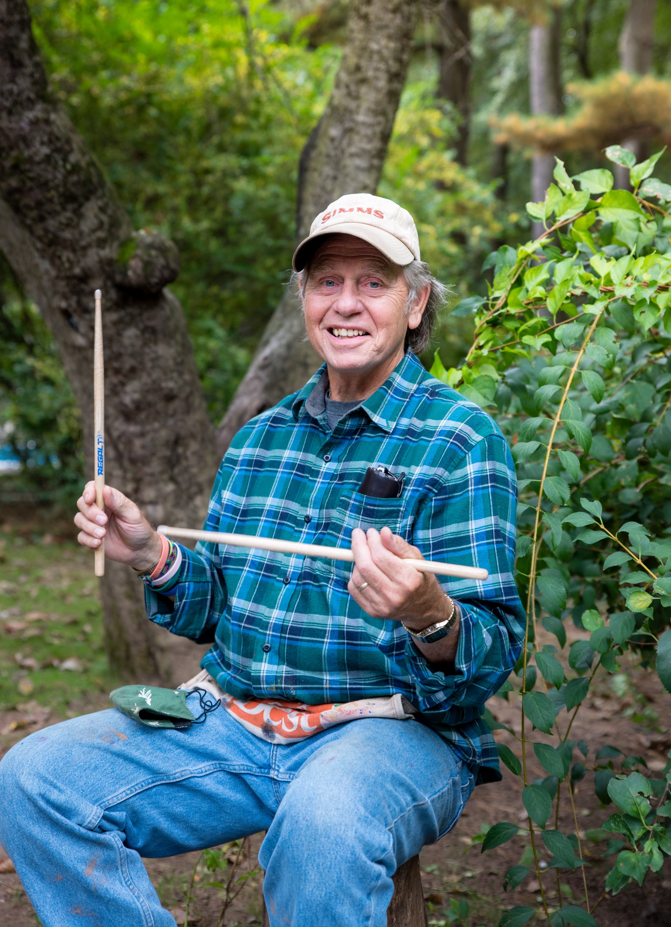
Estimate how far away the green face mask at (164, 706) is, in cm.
176.9
